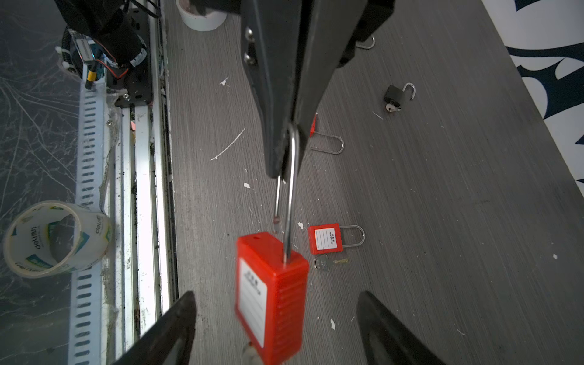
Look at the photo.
- Up/down to aim the fingers at the padlock at (272, 269) (camera frame): up
- the thin metal key at (323, 262) L/R of the jaws: right
- the thin metal key at (323, 262) forward offset from the gripper tips along the gripper's axis (metres): 0.166
